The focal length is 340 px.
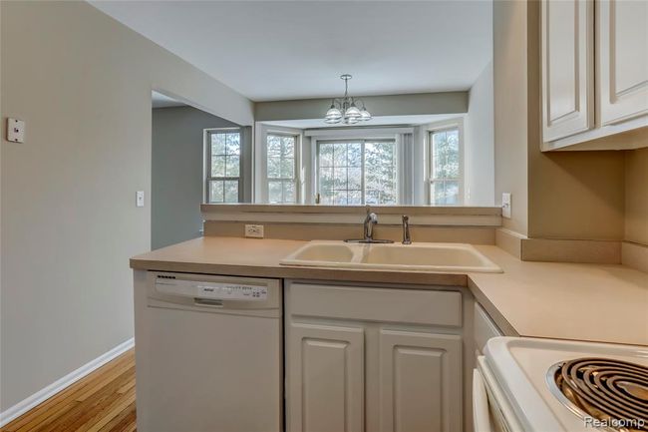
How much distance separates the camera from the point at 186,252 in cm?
154

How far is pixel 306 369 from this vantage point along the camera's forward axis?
1.24 meters

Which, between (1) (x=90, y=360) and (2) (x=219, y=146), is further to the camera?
(2) (x=219, y=146)

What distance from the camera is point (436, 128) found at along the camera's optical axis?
4992 millimetres

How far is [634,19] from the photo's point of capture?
0.81m

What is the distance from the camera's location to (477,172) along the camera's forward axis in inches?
161

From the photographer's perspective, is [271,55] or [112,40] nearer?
[112,40]

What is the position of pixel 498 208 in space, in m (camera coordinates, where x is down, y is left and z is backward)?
(-0.04, -0.88, -1.71)

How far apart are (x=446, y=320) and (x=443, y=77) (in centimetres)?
357

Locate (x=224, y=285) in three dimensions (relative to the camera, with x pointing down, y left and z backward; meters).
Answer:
(0.26, 0.38, -1.30)

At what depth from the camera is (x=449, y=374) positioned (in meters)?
1.14

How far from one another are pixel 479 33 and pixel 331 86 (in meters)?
1.85

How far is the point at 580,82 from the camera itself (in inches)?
40.6

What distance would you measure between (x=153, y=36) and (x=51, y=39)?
92 centimetres

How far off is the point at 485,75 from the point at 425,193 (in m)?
1.87

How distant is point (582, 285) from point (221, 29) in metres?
2.94

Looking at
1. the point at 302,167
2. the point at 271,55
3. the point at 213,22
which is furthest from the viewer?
the point at 302,167

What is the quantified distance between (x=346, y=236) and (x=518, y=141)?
3.03ft

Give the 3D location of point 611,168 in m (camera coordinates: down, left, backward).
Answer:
(-0.18, -1.11, -1.32)

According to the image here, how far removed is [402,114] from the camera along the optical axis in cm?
462

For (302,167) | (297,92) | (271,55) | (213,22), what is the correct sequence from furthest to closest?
(302,167) → (297,92) → (271,55) → (213,22)

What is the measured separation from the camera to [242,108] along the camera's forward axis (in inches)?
181

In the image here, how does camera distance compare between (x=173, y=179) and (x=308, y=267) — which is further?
(x=173, y=179)
